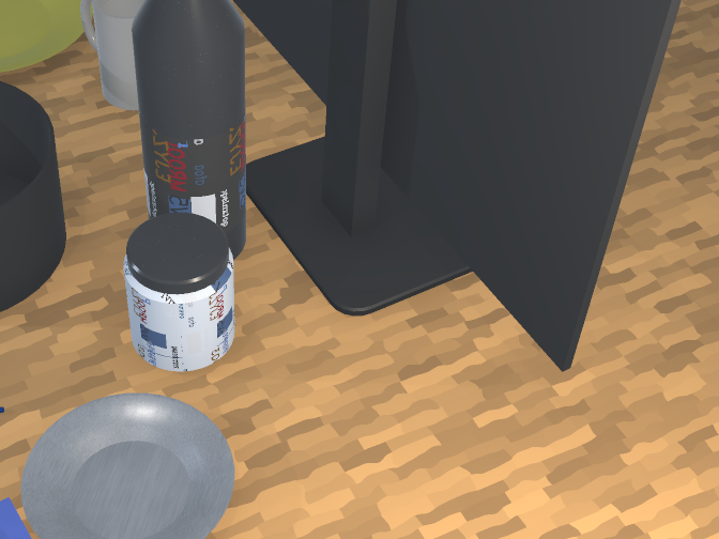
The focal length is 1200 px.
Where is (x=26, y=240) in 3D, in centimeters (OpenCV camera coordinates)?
(-27.9, -2.5, 100.2)

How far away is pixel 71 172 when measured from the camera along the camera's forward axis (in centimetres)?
115.8

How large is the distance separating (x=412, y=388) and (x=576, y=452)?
14.3cm

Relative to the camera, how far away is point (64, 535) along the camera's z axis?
87.2cm

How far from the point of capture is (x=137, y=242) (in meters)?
0.947

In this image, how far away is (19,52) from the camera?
4.186ft

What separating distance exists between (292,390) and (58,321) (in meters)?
0.214

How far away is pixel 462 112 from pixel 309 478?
0.305m

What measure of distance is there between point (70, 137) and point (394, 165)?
1.166 ft

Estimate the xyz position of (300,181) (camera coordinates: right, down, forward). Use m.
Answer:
(-0.057, -0.085, 1.155)

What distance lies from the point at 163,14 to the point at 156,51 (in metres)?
0.029

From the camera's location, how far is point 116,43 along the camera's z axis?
1170mm

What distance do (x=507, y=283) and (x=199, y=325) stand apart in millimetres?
246

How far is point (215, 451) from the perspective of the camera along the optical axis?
0.927m

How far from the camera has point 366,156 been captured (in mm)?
1042

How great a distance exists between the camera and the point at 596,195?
80.1 cm

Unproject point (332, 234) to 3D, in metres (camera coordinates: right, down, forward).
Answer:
(-0.025, -0.032, 1.108)

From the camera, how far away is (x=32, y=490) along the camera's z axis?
89.1 cm
